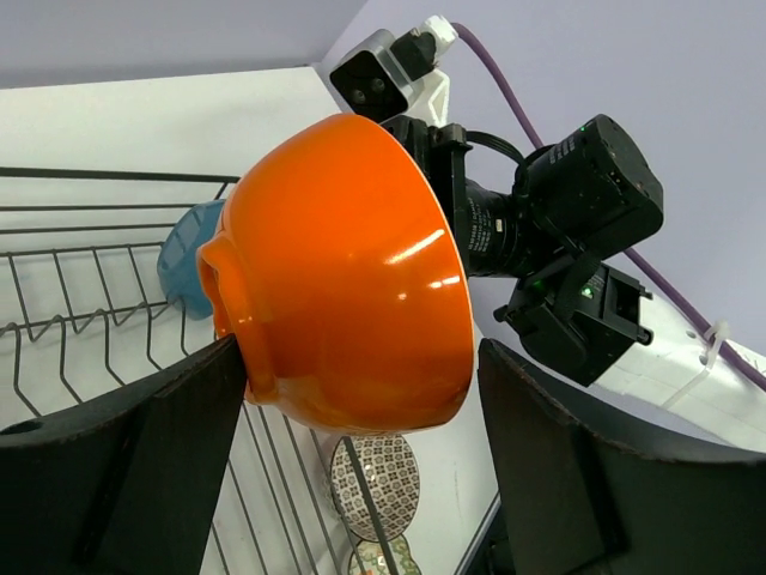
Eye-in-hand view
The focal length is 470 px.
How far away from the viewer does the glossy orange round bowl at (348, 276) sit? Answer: around 12.1 cm
